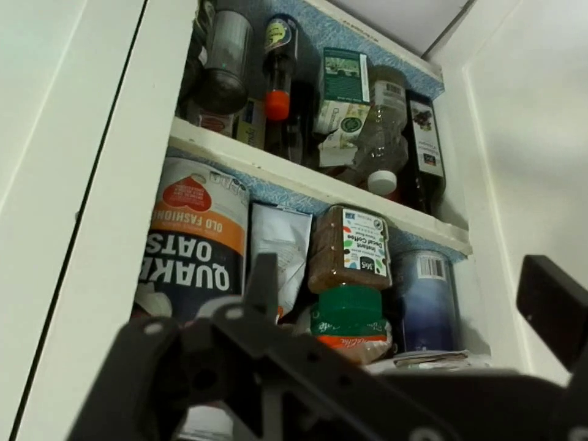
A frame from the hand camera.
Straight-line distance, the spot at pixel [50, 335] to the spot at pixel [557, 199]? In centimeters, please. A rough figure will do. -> 47 cm.
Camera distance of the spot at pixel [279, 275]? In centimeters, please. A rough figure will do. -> 47 cm.
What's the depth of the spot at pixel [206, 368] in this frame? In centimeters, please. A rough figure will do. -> 11 cm.
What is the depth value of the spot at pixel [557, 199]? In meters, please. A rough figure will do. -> 0.46 m.
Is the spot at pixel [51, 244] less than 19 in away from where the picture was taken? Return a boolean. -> True
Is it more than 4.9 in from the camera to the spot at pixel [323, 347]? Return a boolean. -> False
